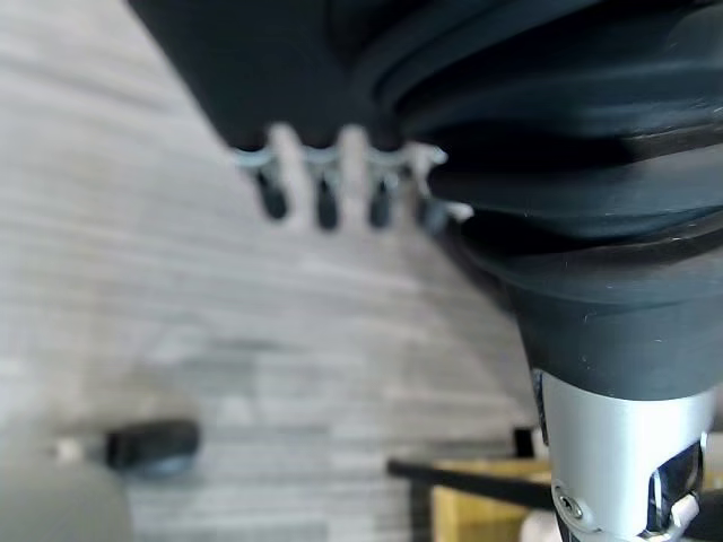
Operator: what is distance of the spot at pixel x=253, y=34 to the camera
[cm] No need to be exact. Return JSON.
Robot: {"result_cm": 7}
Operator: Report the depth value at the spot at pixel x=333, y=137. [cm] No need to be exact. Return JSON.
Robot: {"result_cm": 11}
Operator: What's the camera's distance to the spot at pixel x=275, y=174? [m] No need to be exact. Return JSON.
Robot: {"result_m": 0.14}
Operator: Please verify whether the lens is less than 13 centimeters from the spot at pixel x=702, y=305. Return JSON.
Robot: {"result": true}
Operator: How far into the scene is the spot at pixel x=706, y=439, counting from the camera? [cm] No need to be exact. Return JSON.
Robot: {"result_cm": 11}
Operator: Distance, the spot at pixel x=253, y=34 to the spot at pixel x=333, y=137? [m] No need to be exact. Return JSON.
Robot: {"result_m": 0.04}
